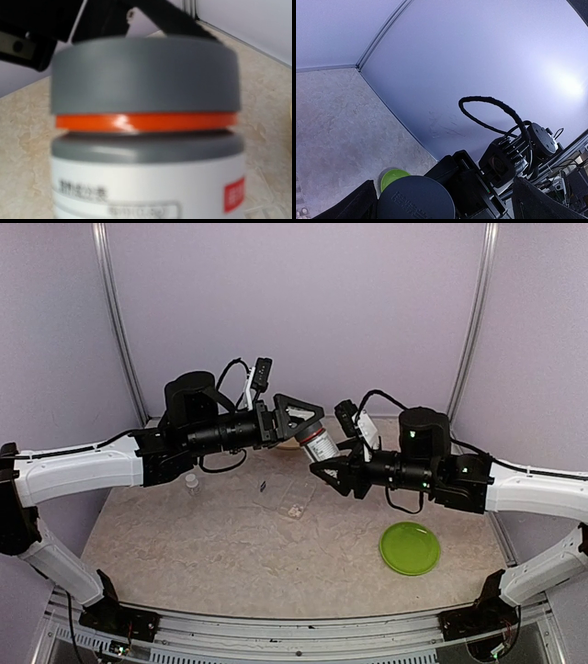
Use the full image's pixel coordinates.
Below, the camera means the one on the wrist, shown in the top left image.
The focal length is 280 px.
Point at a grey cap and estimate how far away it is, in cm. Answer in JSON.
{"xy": [144, 74], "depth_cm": 5.1}
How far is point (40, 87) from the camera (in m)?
0.66
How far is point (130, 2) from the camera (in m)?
0.12
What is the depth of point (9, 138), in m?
0.54
